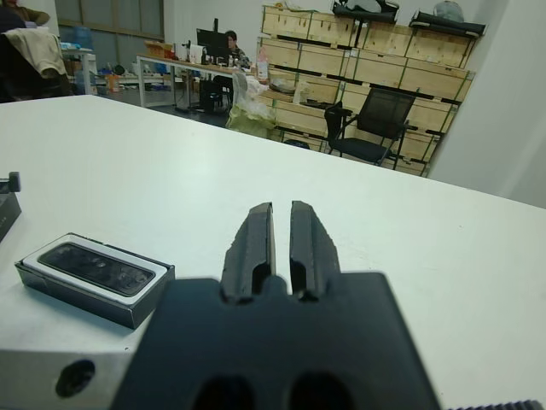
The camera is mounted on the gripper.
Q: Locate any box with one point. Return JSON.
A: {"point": [95, 278]}
